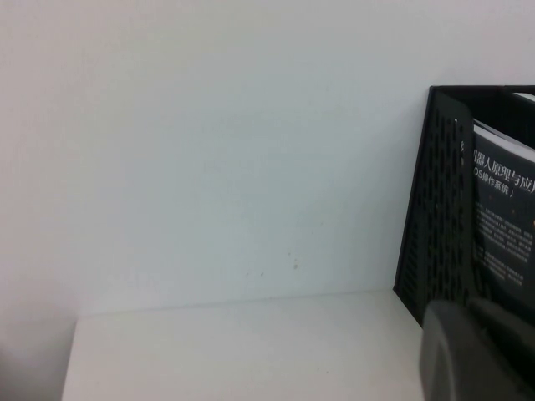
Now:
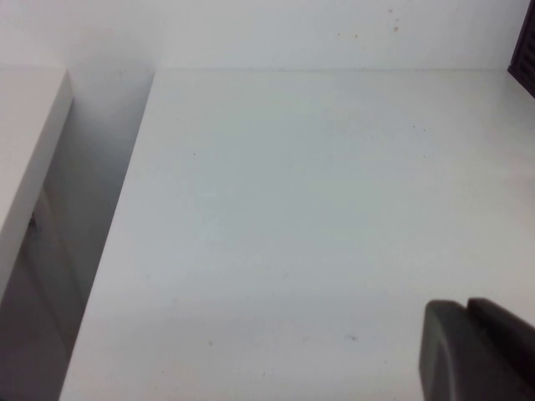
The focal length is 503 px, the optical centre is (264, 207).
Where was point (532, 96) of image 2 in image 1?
[415, 319]
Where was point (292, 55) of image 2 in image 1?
[208, 292]
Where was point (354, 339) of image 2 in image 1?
out of view
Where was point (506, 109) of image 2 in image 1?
[395, 337]
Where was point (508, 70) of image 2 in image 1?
[393, 289]
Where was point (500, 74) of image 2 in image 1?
[387, 294]
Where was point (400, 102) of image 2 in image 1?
[306, 337]
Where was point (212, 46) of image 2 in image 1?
[133, 292]
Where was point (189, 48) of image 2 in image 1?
[111, 296]
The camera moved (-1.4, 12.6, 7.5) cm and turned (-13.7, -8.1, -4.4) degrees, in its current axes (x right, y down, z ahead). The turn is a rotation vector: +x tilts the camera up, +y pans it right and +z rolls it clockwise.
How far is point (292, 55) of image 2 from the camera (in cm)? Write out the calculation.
Same point in image 1: (208, 292)
Lens distortion: small
With the camera's turn undone = (208, 292) rotated by (13.7, 8.1, 4.4) degrees = (278, 169)
Parallax in y = 169 − 55 = 114 px
Pixels from centre = 169 − 207 = -38 px
Depth = (focal length × move down − pixels from centre × move ahead) ÷ parallax = (503 × 12.6 − (-38) × 7.5) ÷ 114 = (6337.8 − (-285)) ÷ 114 = 6622.8 ÷ 114 = 58.1 cm
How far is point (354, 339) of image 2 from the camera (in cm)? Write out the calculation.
Same point in image 1: out of view, so can't triangulate
Depth by eye ≈ 29.7 cm
